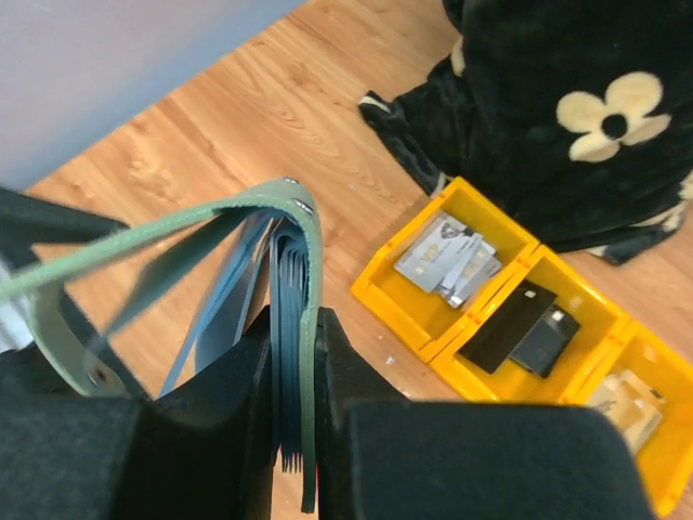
Q1. Which has the lower depth value, the spot at pixel (466, 200) or the spot at pixel (236, 99)?
A1. the spot at pixel (466, 200)

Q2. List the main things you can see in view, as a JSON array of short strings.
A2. ["green card holder", "black gripper fingers", "yellow bins", "cards", "dark fabric with flower pattern", "wooden floor"]

Q3. Quick one: the card holder at (299, 270) nearer the lens than the spot at pixel (557, 283)? Reply YES or NO.
A3. YES

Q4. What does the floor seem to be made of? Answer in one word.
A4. Wood

Q5. Which is closest to the camera between the spot at pixel (586, 376) and the spot at pixel (465, 171)?
A5. the spot at pixel (586, 376)

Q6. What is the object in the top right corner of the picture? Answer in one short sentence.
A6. It is a piece of soft, dark fabric with a cream flower pattern.

Q7. What's the length of the vector from the spot at pixel (586, 376) to the card holder at (299, 270)? Roughly is fine. Say it as you would aloud.
A7. eighteen inches

